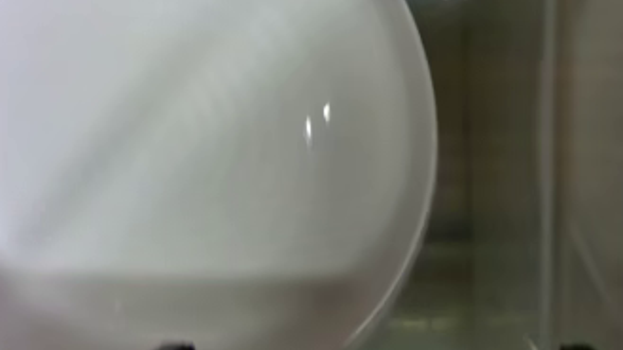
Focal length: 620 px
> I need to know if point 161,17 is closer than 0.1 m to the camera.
no
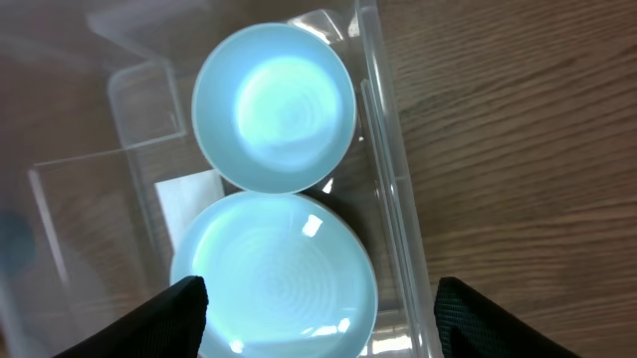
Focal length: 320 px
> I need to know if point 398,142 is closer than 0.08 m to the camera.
no
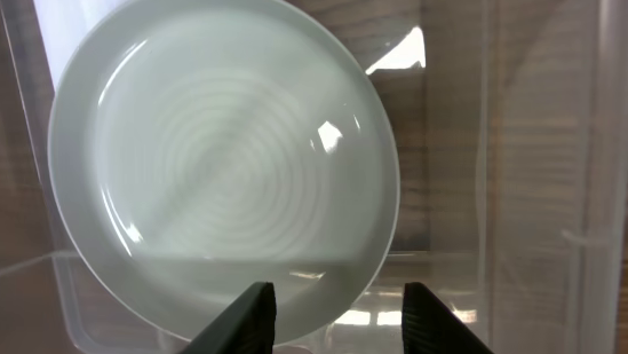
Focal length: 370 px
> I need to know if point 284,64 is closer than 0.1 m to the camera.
no
